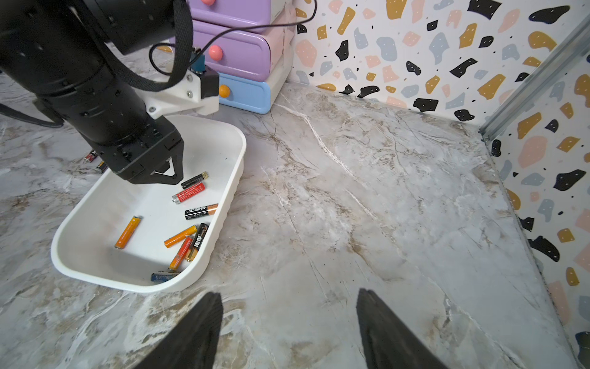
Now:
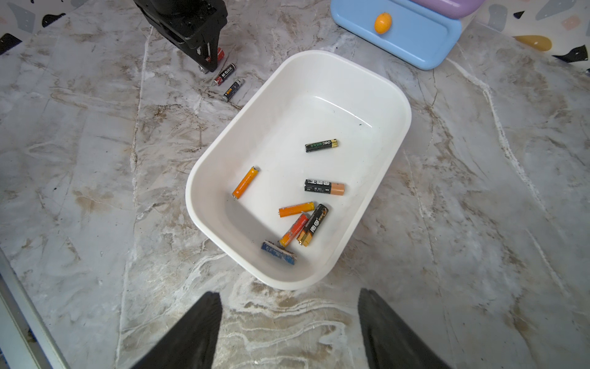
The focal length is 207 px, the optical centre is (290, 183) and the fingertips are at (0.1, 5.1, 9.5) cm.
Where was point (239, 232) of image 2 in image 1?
[127, 276]
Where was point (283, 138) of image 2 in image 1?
[161, 186]
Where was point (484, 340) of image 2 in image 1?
[338, 268]
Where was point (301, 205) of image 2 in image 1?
[184, 231]
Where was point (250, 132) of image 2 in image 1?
[124, 187]
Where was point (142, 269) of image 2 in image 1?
out of view
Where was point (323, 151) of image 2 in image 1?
[197, 184]
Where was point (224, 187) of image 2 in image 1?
[105, 243]
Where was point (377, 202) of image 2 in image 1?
[249, 207]
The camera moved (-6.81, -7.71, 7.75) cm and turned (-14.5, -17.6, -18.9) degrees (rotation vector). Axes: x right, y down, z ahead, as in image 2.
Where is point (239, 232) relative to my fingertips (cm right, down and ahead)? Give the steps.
Match in image 1: (127, 276)
Lens distortion: small
Corrected for the turn = (127, 276) rotated by (14.5, 17.6, 18.9) degrees = (207, 173)
Disparity in y = 173 - 232 = -59 px
Pixels from centre = 173 - 183 = -10 px
Depth = (focal length * move down - pixels from centre * move ahead) / disparity = (207 * (-7.71) - (-10) * 7.75) / (-59) = (-1595.97 - (-77.5)) / (-59) = -1518.47 / (-59) = 25.7 cm
Right of the camera: about -6.4 cm
Down from the camera: about 5.7 cm
From the fingertips = (right, down, depth) - fingertips = (-6.4, 5.7, 25.7) - (0.1, 5.1, 9.5) = (-6.5, 0.6, 16.2) cm
Is that point where the fingertips would close? no
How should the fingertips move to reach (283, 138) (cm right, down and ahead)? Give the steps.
Match in image 1: (161, 186)
Lens distortion: small
Corrected for the turn = (161, 186) rotated by (14.5, 17.6, 18.9) degrees = (246, 107)
Disparity in x = 246 - 283 = -37 px
Pixels from centre = 246 - 290 = -44 px
Depth = (focal length * move right - pixels from centre * move ahead) / disparity = (207 * (-6.81) - (-44) * 7.75) / (-37) = (-1409.67 - (-341)) / (-37) = -1068.67 / (-37) = 28.9 cm
Right of the camera: about -1.1 cm
Down from the camera: about -5.8 cm
From the fingertips = (right, down, depth) - fingertips = (-1.1, -5.8, 28.9) - (0.1, 5.1, 9.5) = (-1.2, -10.9, 19.4) cm
Is that point where the fingertips would close? no
